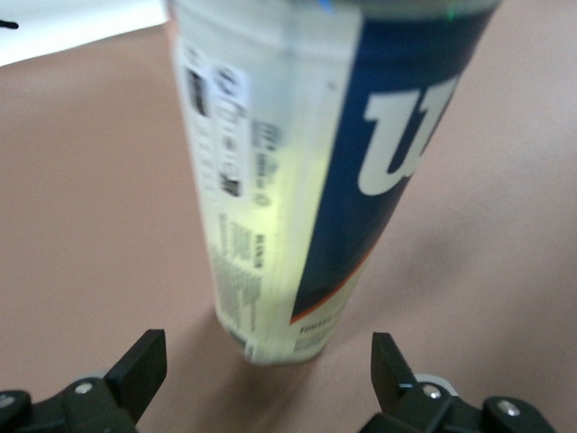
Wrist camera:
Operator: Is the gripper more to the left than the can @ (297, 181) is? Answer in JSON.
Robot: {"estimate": true}
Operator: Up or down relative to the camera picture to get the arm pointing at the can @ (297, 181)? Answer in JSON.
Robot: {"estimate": "up"}
